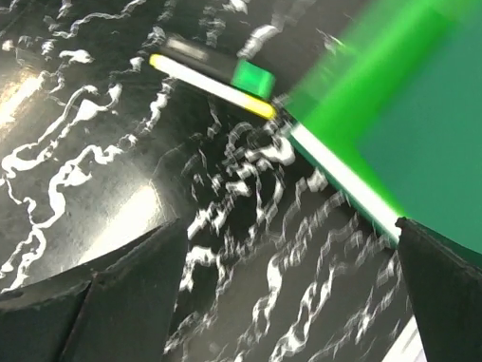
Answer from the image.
The sideways correction needed to align the end effector with the yellow-green highlighter at pixel (210, 87) is 8 cm to the left.
The forward distance from the fingertips along the gripper's axis to the yellow-green highlighter at pixel (210, 87) is 22 cm.
